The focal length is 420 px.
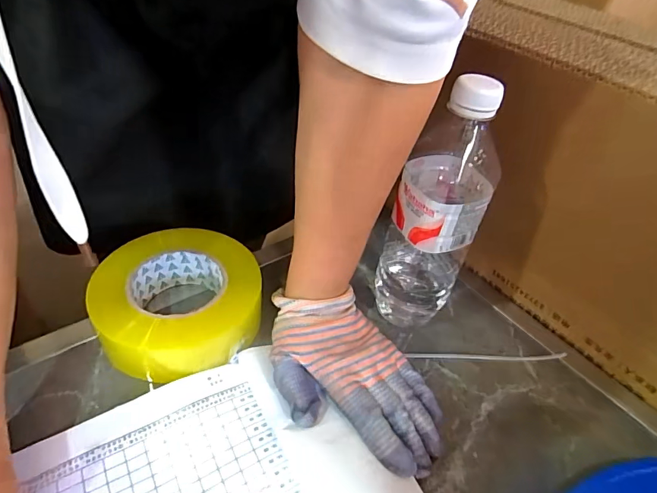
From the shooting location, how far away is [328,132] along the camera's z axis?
256 mm

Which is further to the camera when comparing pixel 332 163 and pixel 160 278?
pixel 160 278

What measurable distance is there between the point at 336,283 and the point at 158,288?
176 millimetres

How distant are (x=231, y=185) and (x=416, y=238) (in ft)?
1.18

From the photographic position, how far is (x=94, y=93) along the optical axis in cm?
46.3

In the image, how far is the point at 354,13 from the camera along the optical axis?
200 millimetres

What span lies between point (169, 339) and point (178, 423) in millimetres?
61

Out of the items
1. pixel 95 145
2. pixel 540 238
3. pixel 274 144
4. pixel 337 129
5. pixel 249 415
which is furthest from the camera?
pixel 274 144

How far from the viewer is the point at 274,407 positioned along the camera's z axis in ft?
1.05

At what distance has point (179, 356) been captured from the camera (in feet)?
1.10

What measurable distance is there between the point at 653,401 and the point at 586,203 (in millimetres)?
187

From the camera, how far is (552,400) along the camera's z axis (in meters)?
0.37

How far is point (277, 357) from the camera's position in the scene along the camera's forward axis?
329 millimetres

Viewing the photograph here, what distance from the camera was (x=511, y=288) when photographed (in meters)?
0.44

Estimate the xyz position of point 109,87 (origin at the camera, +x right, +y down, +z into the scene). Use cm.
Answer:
(-24.4, -17.7, 47.0)

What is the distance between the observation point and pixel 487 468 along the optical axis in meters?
0.32

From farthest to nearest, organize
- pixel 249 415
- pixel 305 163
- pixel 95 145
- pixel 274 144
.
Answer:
pixel 274 144 > pixel 95 145 > pixel 249 415 > pixel 305 163

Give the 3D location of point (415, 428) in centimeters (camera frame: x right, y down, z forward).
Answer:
(6.4, 13.5, 31.3)

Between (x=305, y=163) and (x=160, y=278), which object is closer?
(x=305, y=163)

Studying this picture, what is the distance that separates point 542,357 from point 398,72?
0.31 m

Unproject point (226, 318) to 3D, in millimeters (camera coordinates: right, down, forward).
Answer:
(-83, 59, 344)

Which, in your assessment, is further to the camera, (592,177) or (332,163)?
(592,177)

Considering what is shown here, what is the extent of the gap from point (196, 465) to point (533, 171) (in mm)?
345
